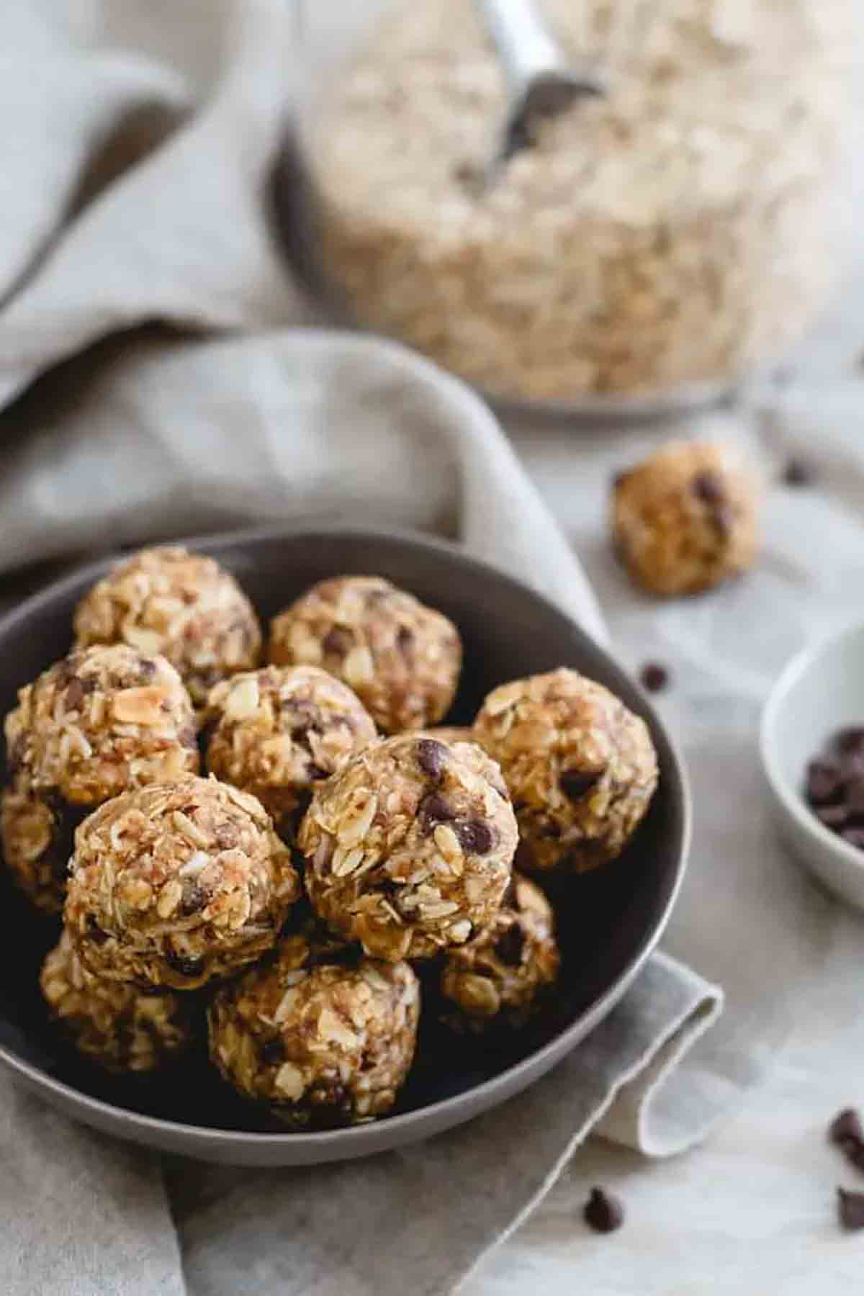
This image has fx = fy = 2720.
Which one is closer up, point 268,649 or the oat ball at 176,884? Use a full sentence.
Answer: Between point 268,649 and the oat ball at 176,884, the lens is nearest to the oat ball at 176,884.
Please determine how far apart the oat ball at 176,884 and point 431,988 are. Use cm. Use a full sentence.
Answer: The actual distance between the oat ball at 176,884 and point 431,988 is close to 6.8 cm.
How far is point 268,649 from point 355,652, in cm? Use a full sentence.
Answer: A straight line from point 268,649 to point 355,652 would be 2.3 cm long.
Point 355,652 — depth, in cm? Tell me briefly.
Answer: Looking through the camera, point 355,652 is about 51.2 cm away.
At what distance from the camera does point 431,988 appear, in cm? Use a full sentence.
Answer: By my estimate, point 431,988 is 48.8 cm from the camera.
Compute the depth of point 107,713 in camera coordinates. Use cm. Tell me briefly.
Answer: Point 107,713 sits 47.3 cm from the camera.
